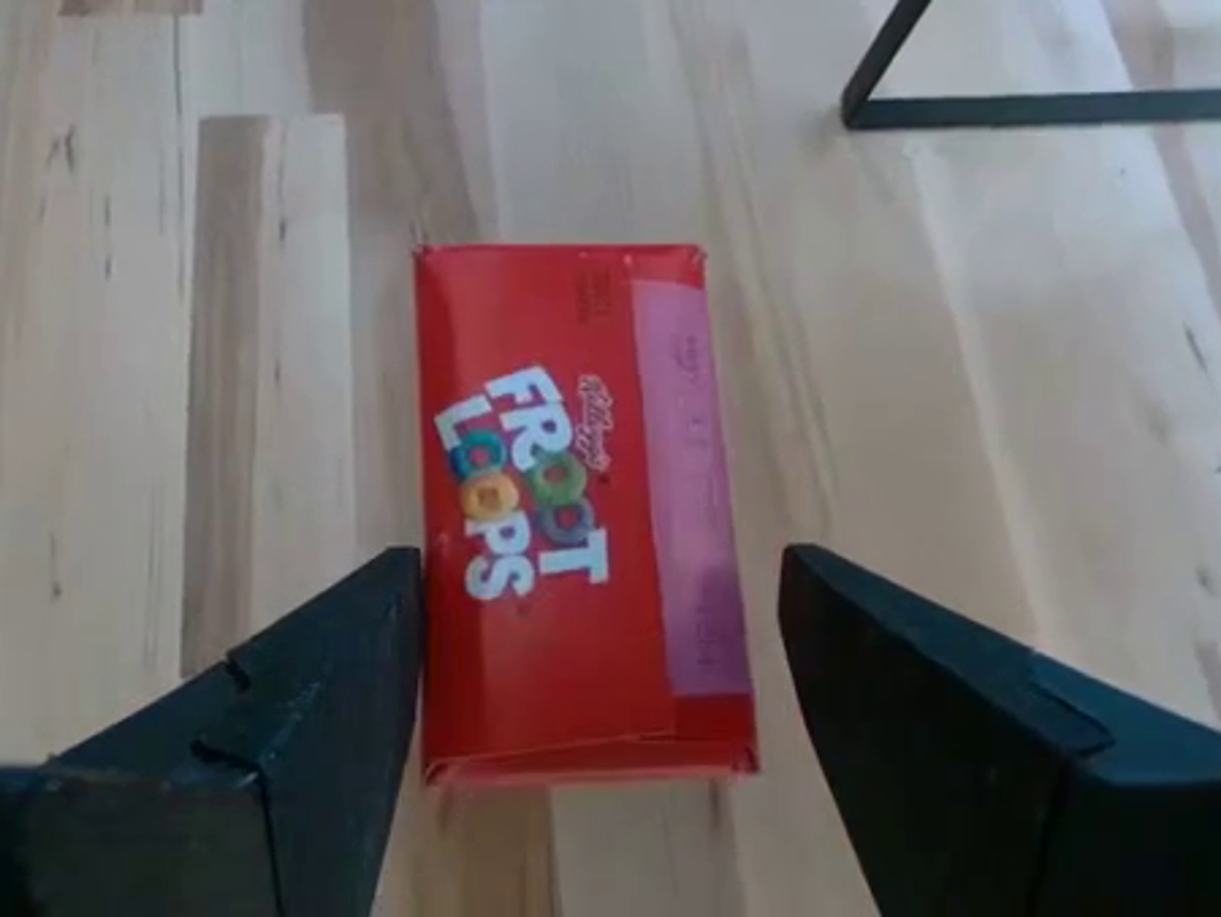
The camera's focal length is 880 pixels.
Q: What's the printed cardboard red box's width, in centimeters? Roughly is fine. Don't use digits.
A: four centimetres
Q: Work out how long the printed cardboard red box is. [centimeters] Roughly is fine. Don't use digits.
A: seven centimetres
